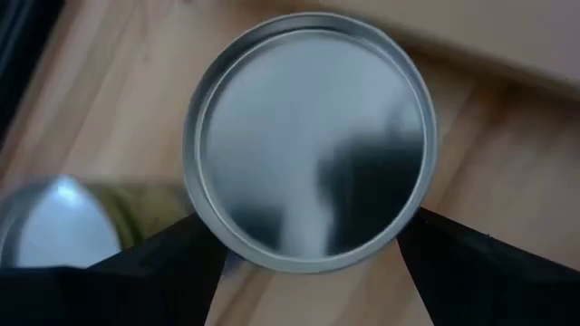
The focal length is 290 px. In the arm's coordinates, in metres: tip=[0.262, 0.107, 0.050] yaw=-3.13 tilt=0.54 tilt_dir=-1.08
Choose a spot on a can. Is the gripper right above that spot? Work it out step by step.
Can: pixel (313, 172)
Spot straight below the gripper: (319, 217)
Error right in the image ≈ 0.004 m
Error up in the image ≈ 0.013 m
Image right, in the arm's axes = (cos(yaw), sin(yaw)) = (cos(-3.13), sin(-3.13)) = (-1.000, -0.012)
Image up, in the arm's axes = (-sin(yaw), cos(yaw)) = (0.012, -1.000)
Move = error right · image right + error up · image up = 0.004 · (-1.000, -0.012) + 0.013 · (0.012, -1.000) = (-0.004, -0.013) m
Goal = tip + move = (0.262, 0.107) + (-0.004, -0.013) = (0.258, 0.094) m
Length of the move = √((-0.004)² + (-0.013)²) = 0.014 m
Lined up (within 0.02 m)? 0.014 < 0.02, so yes
